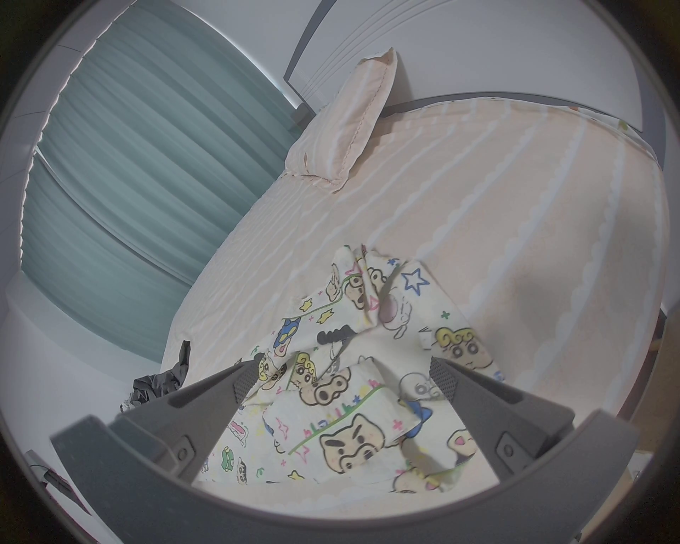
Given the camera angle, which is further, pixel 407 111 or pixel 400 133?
pixel 407 111

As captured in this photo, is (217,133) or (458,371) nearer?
(458,371)

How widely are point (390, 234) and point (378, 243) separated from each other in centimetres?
2.1

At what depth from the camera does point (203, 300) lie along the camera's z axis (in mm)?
717

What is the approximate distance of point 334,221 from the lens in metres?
0.339

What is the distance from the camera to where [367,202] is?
0.311 metres

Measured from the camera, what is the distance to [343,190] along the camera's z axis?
1.285 feet

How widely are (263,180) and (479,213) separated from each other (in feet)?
5.162

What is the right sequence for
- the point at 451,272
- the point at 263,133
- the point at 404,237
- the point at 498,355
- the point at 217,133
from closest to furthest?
the point at 498,355 → the point at 451,272 → the point at 404,237 → the point at 217,133 → the point at 263,133

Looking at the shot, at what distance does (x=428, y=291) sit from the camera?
157 millimetres

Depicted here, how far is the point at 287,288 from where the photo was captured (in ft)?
1.049

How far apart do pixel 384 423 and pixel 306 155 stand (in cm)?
64.9

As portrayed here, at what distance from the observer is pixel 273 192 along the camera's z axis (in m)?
0.870

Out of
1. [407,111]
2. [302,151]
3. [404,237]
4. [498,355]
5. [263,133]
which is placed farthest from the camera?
[263,133]

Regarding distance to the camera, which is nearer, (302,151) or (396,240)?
(396,240)

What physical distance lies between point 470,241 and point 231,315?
511 millimetres

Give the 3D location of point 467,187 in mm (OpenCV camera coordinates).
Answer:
(170, -113, 199)

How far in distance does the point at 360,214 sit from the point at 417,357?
0.787 ft

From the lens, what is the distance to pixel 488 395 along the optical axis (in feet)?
0.145

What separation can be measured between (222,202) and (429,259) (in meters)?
1.606

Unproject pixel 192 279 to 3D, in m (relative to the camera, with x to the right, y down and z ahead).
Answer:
(-1.405, 0.067, 1.450)

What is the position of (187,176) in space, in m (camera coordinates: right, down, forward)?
(-1.166, -0.730, 1.042)

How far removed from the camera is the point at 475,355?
11.4 cm
